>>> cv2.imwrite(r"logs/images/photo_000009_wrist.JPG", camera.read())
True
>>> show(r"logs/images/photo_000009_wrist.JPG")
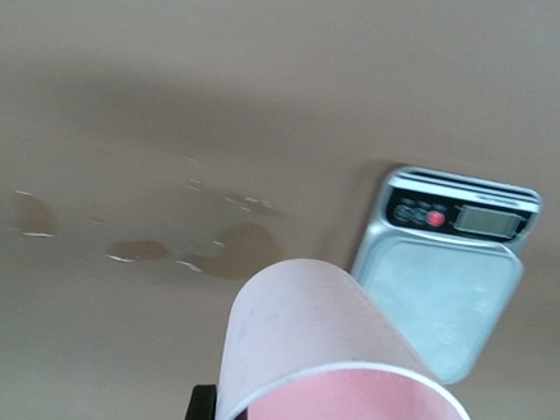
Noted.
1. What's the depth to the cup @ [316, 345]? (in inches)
5.0 inches
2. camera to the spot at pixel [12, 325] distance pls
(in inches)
15.1 inches
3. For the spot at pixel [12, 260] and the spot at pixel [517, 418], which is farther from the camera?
the spot at pixel [517, 418]
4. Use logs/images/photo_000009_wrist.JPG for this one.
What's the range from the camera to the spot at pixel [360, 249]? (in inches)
16.2 inches
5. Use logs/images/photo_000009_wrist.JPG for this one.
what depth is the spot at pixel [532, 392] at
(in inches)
22.4 inches
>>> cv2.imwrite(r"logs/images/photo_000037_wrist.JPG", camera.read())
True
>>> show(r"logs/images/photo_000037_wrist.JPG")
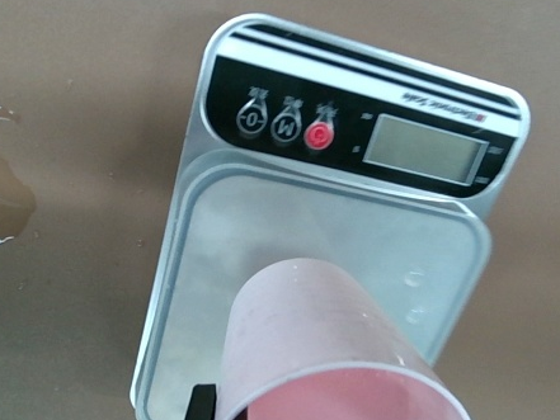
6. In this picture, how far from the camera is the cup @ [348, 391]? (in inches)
7.8 inches
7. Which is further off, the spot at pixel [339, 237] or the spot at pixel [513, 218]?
the spot at pixel [513, 218]
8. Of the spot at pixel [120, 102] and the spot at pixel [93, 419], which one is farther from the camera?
the spot at pixel [93, 419]
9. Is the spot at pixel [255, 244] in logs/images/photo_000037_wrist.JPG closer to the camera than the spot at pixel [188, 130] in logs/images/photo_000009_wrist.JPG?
yep
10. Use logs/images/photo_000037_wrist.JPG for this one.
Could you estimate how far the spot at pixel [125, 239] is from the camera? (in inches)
9.0 inches
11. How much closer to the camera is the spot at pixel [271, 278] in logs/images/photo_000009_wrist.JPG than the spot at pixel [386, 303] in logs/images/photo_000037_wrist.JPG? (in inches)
1.9 inches
